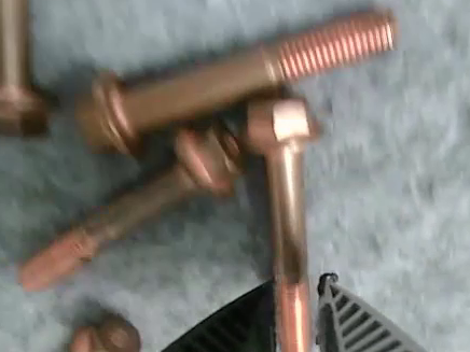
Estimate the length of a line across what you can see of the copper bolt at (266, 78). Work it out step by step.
Real size ≈ 7.3 cm
Endpoints: (79, 122), (390, 49)
Apparent size = √((390 - 79)² + (122 - 49)²) = 319 px
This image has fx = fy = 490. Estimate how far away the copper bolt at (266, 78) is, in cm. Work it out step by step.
Depth = focal length · real size / apparent size = 490 · 7.3 / 319 = 11.2 cm
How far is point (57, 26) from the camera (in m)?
0.12
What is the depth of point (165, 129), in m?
0.12
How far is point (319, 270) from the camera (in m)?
0.14
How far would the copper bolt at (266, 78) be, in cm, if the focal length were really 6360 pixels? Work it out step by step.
Depth = focal length · real size / apparent size = 6360 · 7.3 / 319 = 145.5 cm
